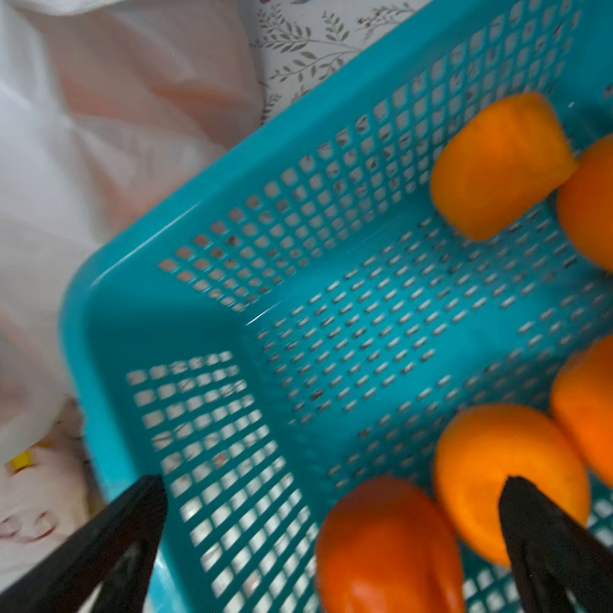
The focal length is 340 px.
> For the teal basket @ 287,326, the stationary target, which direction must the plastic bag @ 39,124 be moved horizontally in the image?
Right.
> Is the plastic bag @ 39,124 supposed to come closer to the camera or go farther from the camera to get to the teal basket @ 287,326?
Farther.
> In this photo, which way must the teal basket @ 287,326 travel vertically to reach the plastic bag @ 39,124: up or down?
Up.
